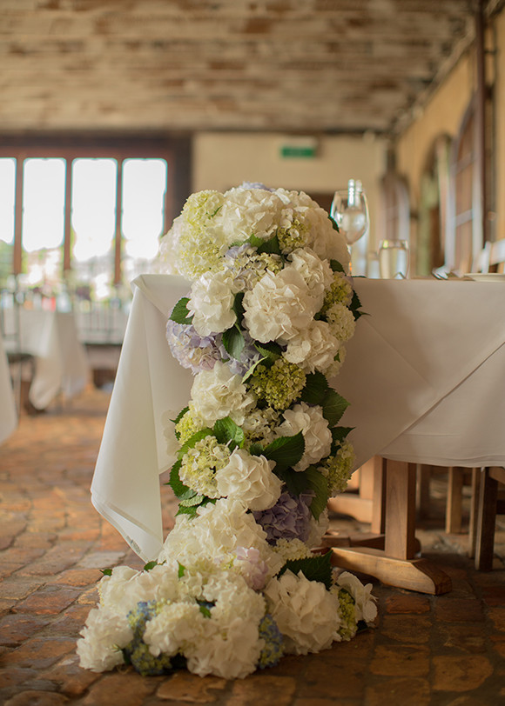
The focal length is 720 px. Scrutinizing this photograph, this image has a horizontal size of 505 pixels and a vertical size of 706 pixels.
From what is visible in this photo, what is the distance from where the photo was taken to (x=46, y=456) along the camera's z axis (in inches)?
147

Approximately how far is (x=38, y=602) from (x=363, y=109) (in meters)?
7.75

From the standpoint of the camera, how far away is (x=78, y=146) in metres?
9.60

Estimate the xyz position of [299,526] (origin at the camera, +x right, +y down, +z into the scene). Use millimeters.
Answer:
(98, 364, 1513)

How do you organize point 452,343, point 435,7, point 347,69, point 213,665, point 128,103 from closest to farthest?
point 213,665, point 452,343, point 435,7, point 347,69, point 128,103

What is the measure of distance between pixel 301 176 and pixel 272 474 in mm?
8467

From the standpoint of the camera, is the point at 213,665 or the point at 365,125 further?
the point at 365,125

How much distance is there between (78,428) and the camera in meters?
4.76

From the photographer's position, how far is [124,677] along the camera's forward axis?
1.30m

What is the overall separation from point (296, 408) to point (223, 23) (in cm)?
535

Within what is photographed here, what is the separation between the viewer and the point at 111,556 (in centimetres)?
208

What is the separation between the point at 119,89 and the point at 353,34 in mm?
2906

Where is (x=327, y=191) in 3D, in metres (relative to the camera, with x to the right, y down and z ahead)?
(1.00, -2.14, 9.57)

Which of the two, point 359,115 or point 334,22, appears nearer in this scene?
point 334,22

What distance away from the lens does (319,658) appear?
4.55 feet

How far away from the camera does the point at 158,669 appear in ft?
4.26

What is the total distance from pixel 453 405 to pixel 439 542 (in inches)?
30.7

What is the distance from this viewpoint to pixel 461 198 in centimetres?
663

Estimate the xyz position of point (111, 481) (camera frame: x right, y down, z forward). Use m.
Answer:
(-0.31, 0.28, 1.57)

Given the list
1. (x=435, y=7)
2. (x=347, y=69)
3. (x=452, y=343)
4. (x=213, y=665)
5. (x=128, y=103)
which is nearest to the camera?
(x=213, y=665)

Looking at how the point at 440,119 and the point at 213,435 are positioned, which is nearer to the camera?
the point at 213,435

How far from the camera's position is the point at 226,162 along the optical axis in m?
9.47

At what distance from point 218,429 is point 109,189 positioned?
28.5 ft
